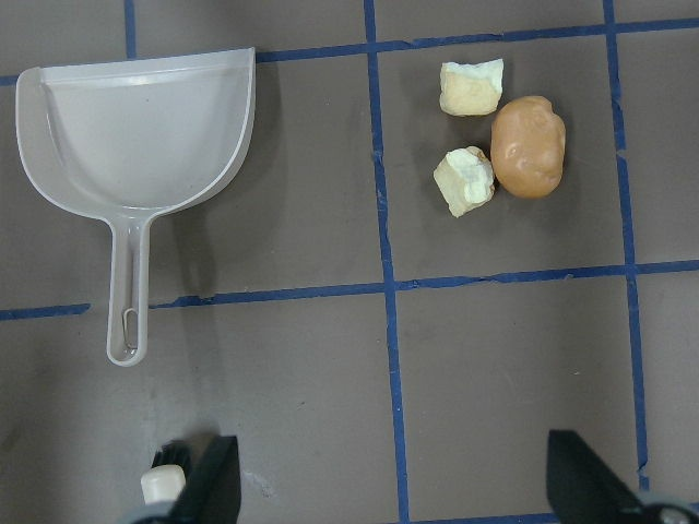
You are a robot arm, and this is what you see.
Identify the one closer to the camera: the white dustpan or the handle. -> The handle.
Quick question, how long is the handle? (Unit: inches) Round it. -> About 5 inches.
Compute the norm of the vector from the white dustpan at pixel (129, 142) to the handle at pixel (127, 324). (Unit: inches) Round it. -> About 8 inches.
